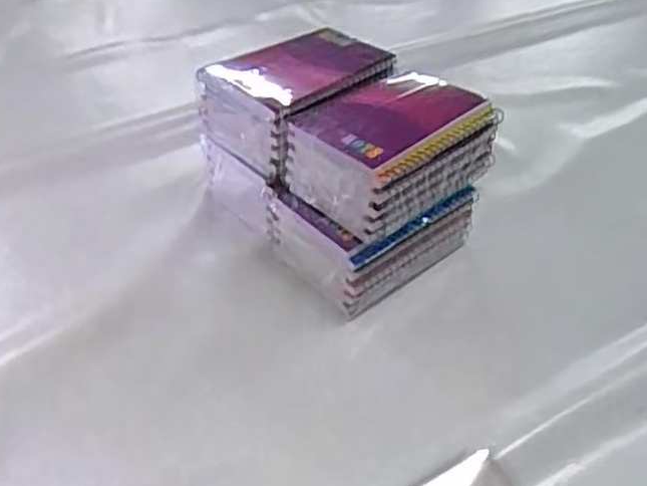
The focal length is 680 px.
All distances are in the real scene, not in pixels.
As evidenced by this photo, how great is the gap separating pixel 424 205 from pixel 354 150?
0.238 feet

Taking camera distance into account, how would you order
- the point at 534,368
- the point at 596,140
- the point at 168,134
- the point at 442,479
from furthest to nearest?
the point at 596,140
the point at 168,134
the point at 534,368
the point at 442,479

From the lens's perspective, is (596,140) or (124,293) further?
(596,140)

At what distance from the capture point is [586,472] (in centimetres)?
38.0

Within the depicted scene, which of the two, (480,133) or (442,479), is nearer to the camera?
(442,479)

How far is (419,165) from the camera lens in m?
0.46

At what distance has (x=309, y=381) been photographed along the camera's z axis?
1.473 ft

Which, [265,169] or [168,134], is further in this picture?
[168,134]

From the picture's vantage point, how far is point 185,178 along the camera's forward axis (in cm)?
60.7

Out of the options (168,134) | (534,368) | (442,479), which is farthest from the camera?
(168,134)

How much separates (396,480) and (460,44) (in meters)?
0.60

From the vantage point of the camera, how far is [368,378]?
452mm

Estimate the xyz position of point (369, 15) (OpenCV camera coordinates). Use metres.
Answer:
(0.064, -0.312, 0.937)

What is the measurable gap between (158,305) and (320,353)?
0.425ft

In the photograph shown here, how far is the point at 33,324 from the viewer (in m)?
0.49

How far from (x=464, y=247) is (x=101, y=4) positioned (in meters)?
0.62

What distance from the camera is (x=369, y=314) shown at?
1.627 ft

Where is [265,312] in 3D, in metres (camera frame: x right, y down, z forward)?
(-0.042, 0.050, 0.496)

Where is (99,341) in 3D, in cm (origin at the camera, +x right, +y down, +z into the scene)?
(-15.4, 6.8, 48.3)

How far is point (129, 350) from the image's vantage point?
479 mm

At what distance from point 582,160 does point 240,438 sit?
47.8 centimetres

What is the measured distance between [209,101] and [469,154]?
0.20m

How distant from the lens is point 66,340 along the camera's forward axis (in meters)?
0.48
